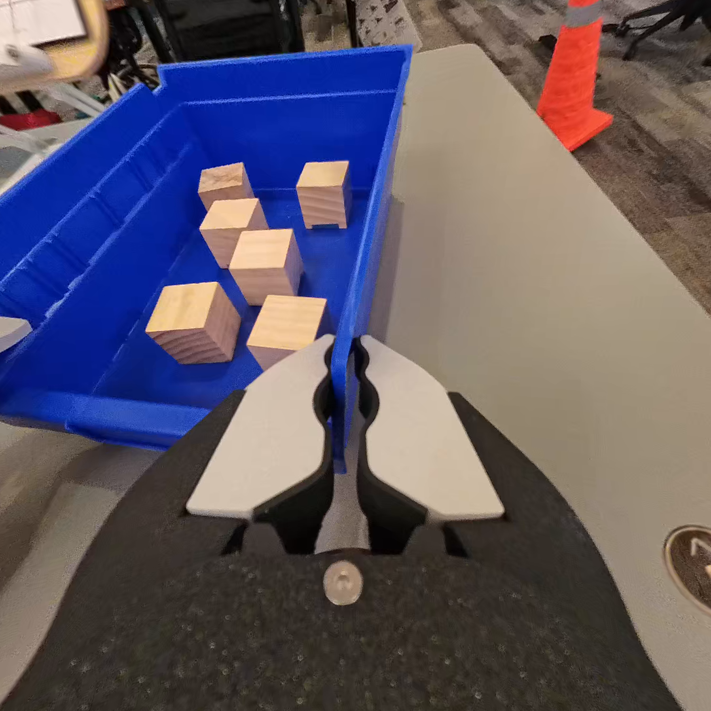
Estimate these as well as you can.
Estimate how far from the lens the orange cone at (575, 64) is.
1.30m
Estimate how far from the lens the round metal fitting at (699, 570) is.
0.14m
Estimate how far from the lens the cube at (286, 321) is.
0.19m
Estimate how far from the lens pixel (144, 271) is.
0.26m
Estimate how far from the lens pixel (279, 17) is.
1.31m
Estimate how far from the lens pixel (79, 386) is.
0.21m
